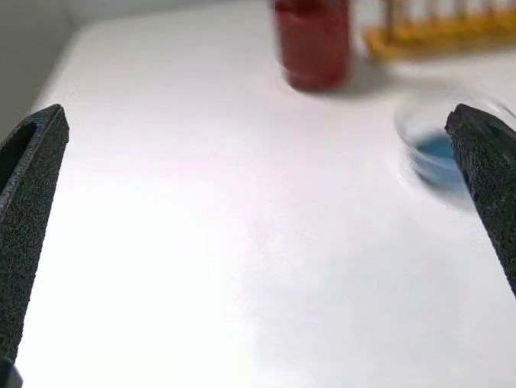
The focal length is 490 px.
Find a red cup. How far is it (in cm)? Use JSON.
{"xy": [326, 35], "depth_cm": 46.2}
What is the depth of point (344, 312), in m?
0.316
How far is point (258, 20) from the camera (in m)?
0.629
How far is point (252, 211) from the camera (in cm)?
39.6
